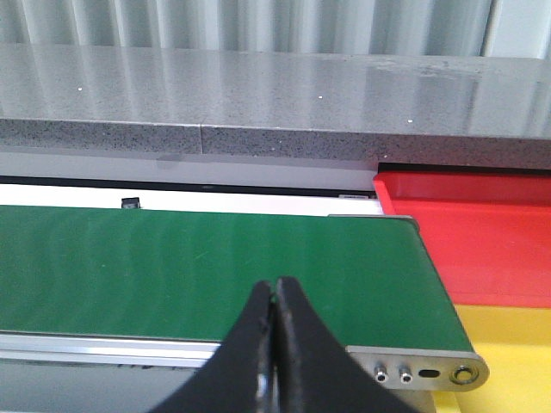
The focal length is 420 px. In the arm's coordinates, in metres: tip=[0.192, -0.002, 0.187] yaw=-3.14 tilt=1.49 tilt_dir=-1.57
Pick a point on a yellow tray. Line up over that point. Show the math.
Yellow tray: at (510, 335)
Going straight down, the gripper lands: below the picture
Gap right in the picture ≈ 0.175 m
Gap up in the picture ≈ 0.165 m
Picture right, in the arm's axes = (cos(yaw), sin(yaw)) = (cos(-3.14), sin(-3.14)) = (-1.000, -0.002)
Picture up, in the arm's axes = (-sin(yaw), cos(yaw)) = (0.002, -1.000)
Move = gap right × picture right + gap up × picture up = 0.175 × (-1.000, -0.002) + 0.165 × (0.002, -1.000) = (-0.175, -0.165) m
Goal = tip + move = (0.192, -0.002) + (-0.175, -0.165) = (0.017, -0.167) m
Distance to move = √((-0.175)² + (-0.165)²) = 0.241 m
Lined up already (within 0.02 m)? 0.241 ≥ 0.02, so no
